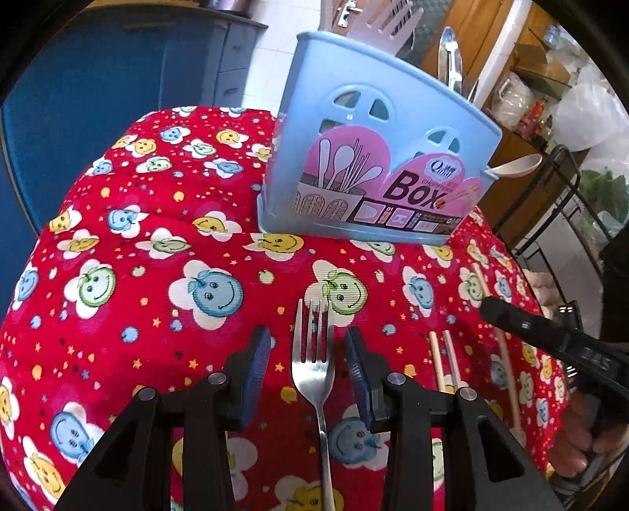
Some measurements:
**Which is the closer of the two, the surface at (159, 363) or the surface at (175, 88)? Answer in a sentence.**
Pretty sure it's the surface at (159, 363).

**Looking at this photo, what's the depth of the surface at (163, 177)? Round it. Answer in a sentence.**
The depth is 18 cm.

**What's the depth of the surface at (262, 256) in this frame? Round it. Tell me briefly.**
Maybe 14 cm.

